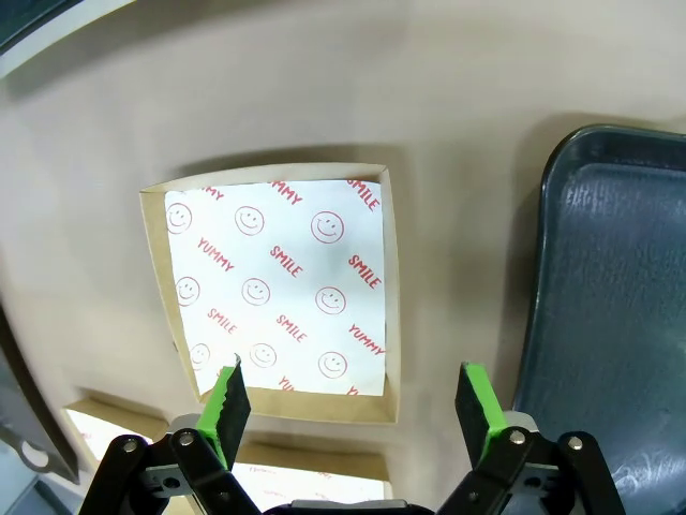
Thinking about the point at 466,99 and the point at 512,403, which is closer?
the point at 466,99

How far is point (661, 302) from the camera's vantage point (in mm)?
177

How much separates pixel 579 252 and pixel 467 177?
7.3 centimetres

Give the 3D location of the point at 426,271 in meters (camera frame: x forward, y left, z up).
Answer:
(0.200, -0.041, -0.003)

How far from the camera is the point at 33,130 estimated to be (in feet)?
0.70

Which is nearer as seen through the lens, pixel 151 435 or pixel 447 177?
pixel 447 177

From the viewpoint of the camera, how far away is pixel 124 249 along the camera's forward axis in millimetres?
234

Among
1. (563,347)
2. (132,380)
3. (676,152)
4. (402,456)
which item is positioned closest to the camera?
(676,152)

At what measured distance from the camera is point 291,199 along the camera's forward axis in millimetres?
198

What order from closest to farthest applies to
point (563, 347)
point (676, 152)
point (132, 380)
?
point (676, 152) → point (563, 347) → point (132, 380)

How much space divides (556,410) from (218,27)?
303mm

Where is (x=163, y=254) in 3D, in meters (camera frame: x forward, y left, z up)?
(0.206, 0.106, 0.007)

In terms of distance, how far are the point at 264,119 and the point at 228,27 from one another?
2.18 inches

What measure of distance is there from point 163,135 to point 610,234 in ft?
0.83

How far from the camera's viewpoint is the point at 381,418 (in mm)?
211

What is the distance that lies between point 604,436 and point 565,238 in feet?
0.52

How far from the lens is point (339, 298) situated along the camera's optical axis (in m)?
0.21

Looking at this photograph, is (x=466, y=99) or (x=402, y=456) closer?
(x=466, y=99)

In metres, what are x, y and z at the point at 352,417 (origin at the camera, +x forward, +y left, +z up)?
(0.214, -0.002, -0.088)

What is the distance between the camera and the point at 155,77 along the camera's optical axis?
0.609ft

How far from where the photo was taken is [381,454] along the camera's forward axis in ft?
0.85

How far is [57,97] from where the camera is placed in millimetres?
201

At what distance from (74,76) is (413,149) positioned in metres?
0.23
